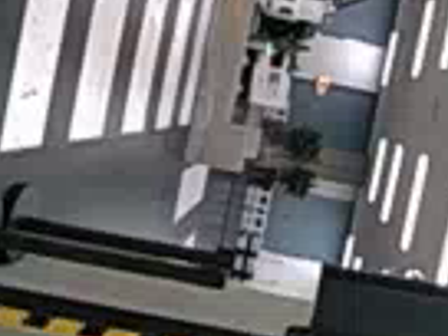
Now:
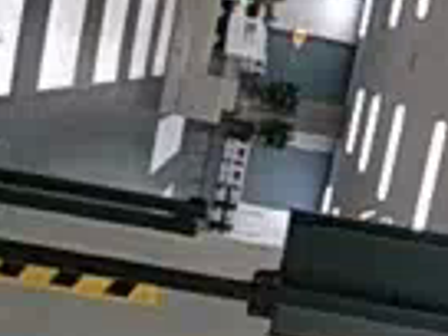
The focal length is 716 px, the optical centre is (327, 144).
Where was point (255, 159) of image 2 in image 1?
[276, 206]
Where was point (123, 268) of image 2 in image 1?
[150, 322]
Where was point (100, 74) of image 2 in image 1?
[128, 124]
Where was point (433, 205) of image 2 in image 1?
out of view
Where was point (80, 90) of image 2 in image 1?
[110, 140]
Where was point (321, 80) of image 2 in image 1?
[343, 128]
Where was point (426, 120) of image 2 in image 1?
out of view
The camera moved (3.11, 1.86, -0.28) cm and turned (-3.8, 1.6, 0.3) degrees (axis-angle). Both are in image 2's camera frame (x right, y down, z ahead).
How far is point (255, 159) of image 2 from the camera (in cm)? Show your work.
Same point in image 1: (276, 206)
Lens distortion: small
With the camera's turn undone = (276, 206) rotated by (3.8, -1.6, -0.3) degrees = (256, 159)
Shift in x = 256 - 255 = 1 px, too small to triangulate
Depth ≈ 1113.4 cm
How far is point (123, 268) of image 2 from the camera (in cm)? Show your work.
Same point in image 1: (150, 322)
Lens distortion: small
With the camera's turn undone = (150, 322) rotated by (3.8, -1.6, -0.3) degrees = (132, 274)
Shift in x = 132 - 123 = 9 px, too small to triangulate
Depth ≈ 171.5 cm
